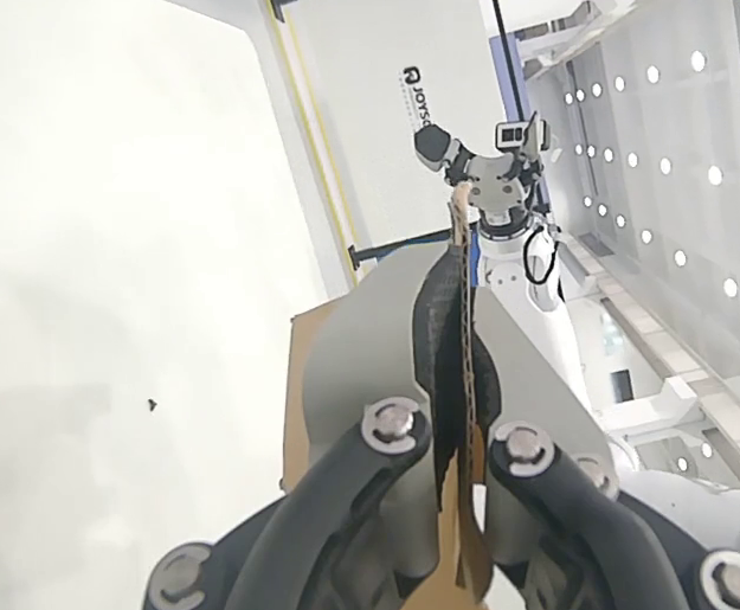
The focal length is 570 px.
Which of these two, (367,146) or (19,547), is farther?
(367,146)

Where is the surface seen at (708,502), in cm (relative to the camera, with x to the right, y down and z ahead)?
(39.1, 23.2, 60.5)

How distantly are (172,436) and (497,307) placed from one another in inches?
13.35

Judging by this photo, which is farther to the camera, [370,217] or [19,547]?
[370,217]

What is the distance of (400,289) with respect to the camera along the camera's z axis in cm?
11.8

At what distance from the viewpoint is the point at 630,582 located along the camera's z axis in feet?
0.211

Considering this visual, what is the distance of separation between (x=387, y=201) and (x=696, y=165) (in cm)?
441.9

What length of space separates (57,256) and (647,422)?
6.721 meters

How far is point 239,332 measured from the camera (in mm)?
541

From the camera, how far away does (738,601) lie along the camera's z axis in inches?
2.46

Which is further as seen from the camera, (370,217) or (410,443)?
(370,217)

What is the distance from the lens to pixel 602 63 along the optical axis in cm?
699.6

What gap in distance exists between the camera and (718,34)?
4.830 metres

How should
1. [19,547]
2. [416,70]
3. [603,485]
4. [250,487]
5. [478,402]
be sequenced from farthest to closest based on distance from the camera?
1. [416,70]
2. [250,487]
3. [19,547]
4. [478,402]
5. [603,485]

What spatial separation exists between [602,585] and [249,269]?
21.61 inches

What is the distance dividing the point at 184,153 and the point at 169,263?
0.115 metres

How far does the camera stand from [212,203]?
543 millimetres

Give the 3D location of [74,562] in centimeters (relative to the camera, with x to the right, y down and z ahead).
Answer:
(-14.5, 12.6, 29.7)

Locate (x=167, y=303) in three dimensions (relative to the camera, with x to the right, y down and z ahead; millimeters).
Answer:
(-146, -1, 437)

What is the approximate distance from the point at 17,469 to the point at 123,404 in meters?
0.091

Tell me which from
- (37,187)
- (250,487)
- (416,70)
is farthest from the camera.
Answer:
(416,70)

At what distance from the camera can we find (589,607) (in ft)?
0.228

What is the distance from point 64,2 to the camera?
0.386 m
